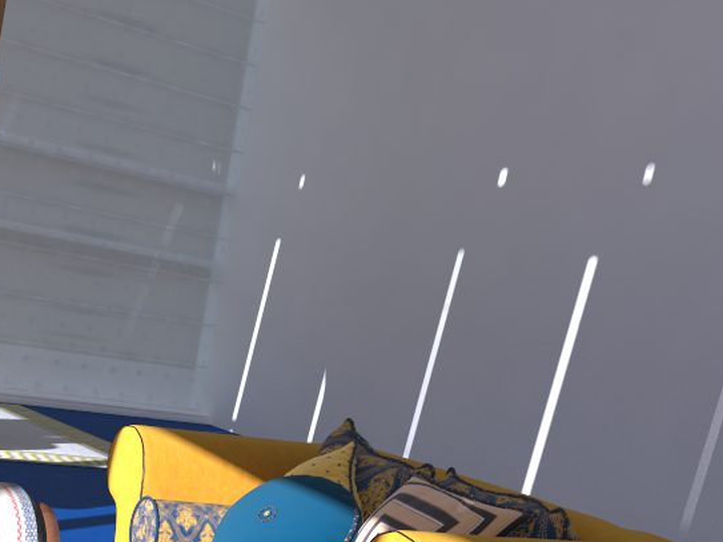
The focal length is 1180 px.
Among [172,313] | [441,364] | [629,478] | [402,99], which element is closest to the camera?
[629,478]

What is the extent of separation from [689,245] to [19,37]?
23.5 ft

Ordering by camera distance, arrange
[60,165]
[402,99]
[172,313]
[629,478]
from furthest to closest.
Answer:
1. [172,313]
2. [60,165]
3. [402,99]
4. [629,478]

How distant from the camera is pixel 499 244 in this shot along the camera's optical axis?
9.87m

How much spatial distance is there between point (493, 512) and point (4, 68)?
394 inches

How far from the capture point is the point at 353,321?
11333mm

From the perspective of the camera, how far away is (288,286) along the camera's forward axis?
12.4 meters

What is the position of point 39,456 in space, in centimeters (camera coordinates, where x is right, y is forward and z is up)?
(-234, 843, -134)

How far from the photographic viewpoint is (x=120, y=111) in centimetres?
1270

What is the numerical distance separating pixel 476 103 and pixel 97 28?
14.6ft

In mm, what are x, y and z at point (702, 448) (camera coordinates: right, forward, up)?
(2273, 7932, -1185)

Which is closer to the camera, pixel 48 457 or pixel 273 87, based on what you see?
pixel 48 457

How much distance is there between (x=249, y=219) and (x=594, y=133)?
5.05 m

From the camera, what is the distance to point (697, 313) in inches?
321

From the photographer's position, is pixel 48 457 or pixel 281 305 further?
pixel 281 305

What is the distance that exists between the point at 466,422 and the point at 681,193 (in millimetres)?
2630

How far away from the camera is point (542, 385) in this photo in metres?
9.20

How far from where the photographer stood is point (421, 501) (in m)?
3.26

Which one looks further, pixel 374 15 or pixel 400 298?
pixel 374 15

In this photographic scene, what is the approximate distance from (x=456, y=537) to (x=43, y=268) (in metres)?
10.2

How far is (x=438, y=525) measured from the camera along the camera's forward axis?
3.15 metres

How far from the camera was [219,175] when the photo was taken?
44.1 ft

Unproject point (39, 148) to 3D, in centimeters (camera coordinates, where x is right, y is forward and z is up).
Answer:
(-333, 1218, 126)
